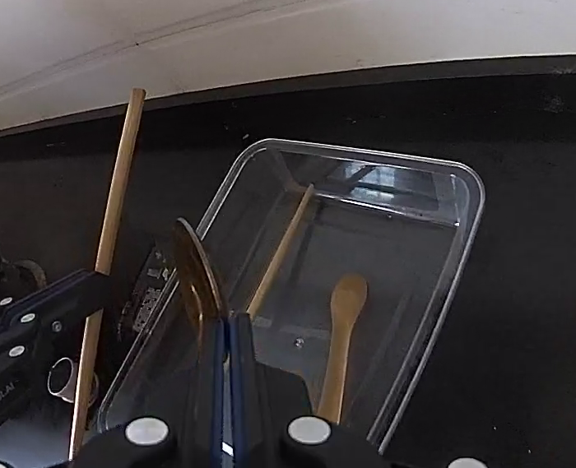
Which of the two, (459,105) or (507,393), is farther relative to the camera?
(459,105)

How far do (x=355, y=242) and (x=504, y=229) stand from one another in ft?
0.322

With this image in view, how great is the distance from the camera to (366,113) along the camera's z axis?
13.52 inches

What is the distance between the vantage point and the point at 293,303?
32.2 cm

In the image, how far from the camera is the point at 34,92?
532 millimetres

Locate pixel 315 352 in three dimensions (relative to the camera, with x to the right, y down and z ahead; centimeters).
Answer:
(1.8, 7.2, 30.1)

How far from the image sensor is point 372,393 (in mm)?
274

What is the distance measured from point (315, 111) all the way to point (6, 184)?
466 millimetres

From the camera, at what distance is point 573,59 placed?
0.807 ft

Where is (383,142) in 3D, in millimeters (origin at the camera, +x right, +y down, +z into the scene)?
(65, -61, 332)

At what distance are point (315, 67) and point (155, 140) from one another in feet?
0.609

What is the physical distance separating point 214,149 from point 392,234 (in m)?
0.179

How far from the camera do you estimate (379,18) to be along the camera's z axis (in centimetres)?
28.7

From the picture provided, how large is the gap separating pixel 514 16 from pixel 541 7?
0.017m

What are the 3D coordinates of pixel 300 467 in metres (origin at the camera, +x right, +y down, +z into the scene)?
(0.003, 0.038, 0.077)

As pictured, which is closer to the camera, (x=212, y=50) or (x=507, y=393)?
(x=507, y=393)

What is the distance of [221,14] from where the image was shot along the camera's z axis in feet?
1.091

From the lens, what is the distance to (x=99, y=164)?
0.498 m

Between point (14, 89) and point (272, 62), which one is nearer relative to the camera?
point (272, 62)

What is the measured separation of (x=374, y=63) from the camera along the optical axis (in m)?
0.324

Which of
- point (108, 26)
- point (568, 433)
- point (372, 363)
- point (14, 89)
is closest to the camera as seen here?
point (568, 433)

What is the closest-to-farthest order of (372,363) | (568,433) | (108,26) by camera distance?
(568,433)
(372,363)
(108,26)

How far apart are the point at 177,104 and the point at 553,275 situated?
359mm
